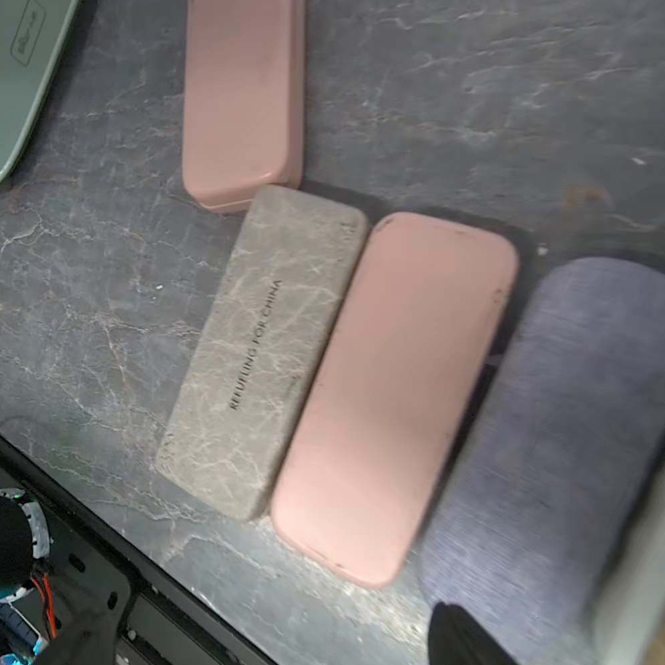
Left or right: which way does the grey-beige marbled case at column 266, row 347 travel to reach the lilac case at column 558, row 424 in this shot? right
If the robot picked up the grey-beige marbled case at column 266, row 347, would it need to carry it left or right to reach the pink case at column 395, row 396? right
